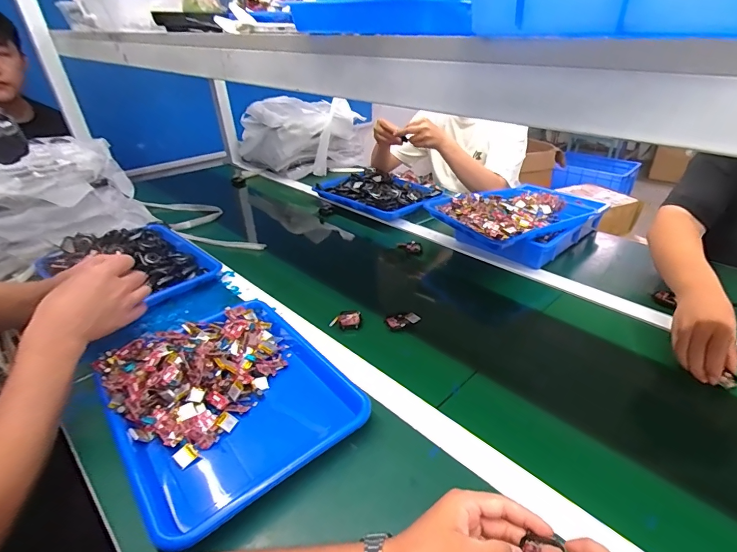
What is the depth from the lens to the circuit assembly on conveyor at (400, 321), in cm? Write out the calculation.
Edges: (386, 325), (419, 316)
Actual span across the line of sight ≈ 6.0 cm
Span in the image = √((419 − 386)² + (325 − 316)²) = 34 px
Focal length ≈ 400 px
Depth = focal length × actual span ÷ span in the image = 400 × 6.0 ÷ 34 = 70.6 cm
